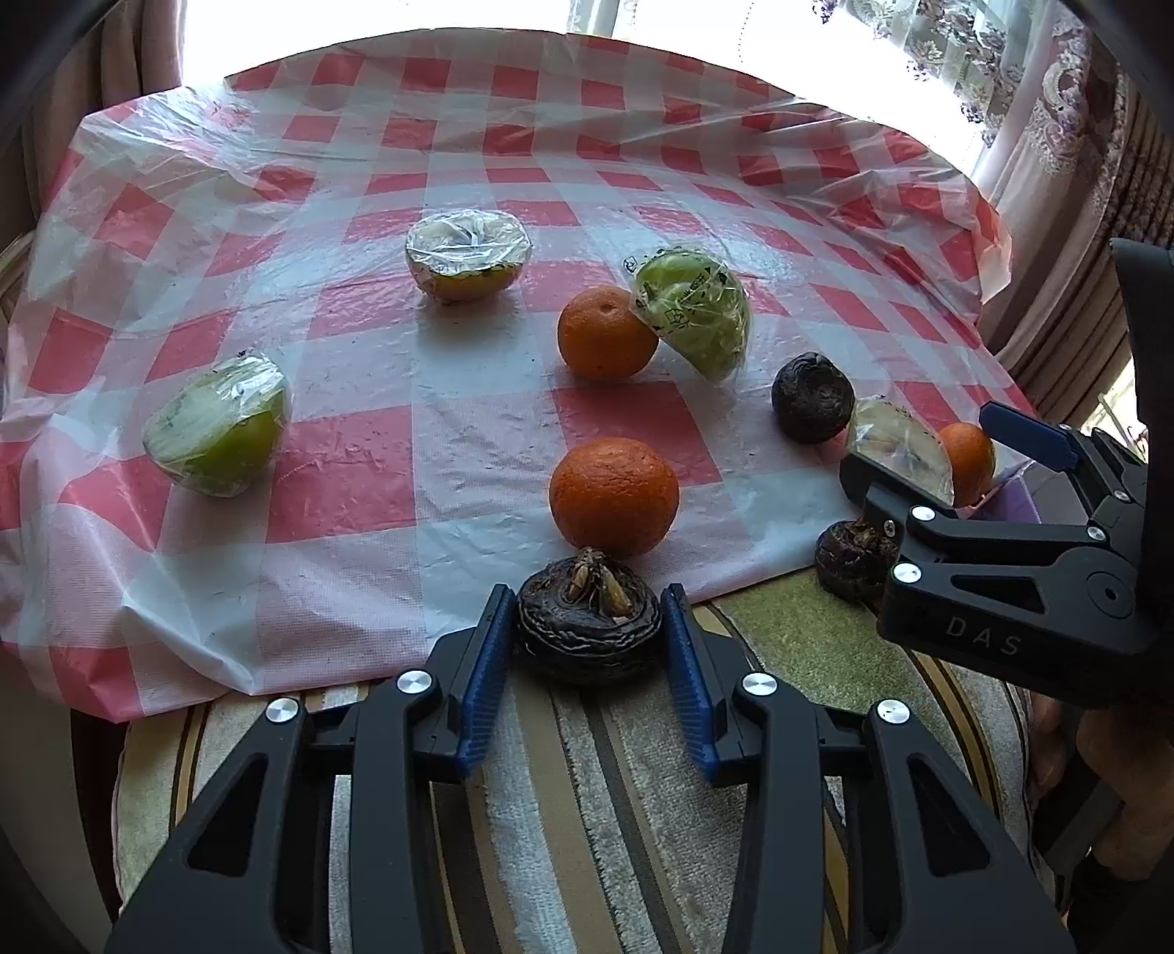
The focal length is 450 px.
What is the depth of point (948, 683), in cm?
10.5
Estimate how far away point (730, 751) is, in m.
0.063
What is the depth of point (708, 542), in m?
0.154
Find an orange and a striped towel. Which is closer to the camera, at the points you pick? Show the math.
Orange: pixel (613, 492), depth: about 12.2 cm
Striped towel: pixel (588, 839), depth: about 8.1 cm
Comparison: 8.1 < 12.2
Closer to the camera: striped towel
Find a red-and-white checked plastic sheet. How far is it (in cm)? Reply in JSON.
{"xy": [246, 213], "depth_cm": 24.0}
